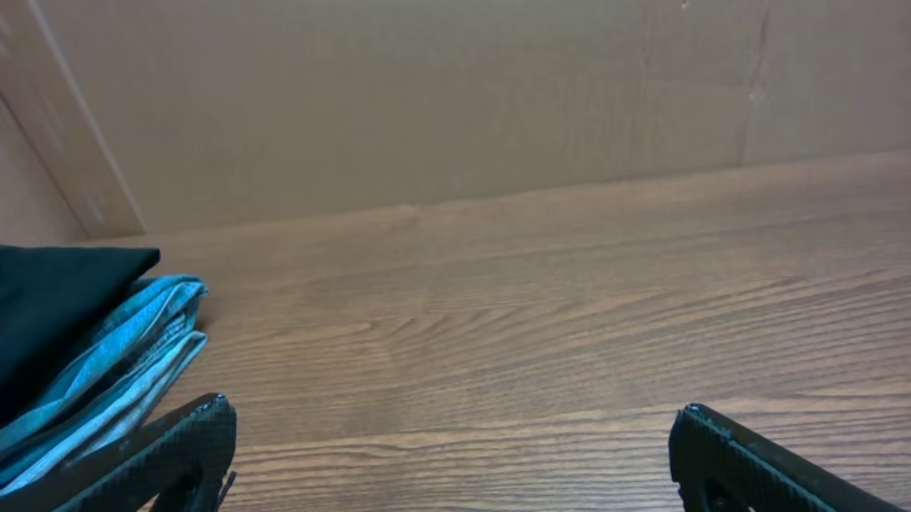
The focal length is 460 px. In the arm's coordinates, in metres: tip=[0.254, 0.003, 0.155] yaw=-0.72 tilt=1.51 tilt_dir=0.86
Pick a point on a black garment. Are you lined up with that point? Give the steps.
Black garment: pixel (64, 283)
Where the gripper would land if lowered vertically: below the picture
Gap right in the picture ≈ -0.286 m
Gap up in the picture ≈ 0.205 m
Picture right, in the arm's axes = (cos(yaw), sin(yaw)) = (cos(-0.72), sin(-0.72)) = (0.752, -0.659)
Picture up, in the arm's axes = (-sin(yaw), cos(yaw)) = (0.659, 0.752)
Move = gap right × picture right + gap up × picture up = -0.286 × (0.752, -0.659) + 0.205 × (0.659, 0.752) = (-0.080, 0.343) m
New position = tip + move = (0.254, 0.003) + (-0.080, 0.343) = (0.174, 0.346) m
Length of the move = √((-0.080)² + 0.343²) = 0.352 m
Lined up (within 0.02 m)? 0.352 ≥ 0.02, so no
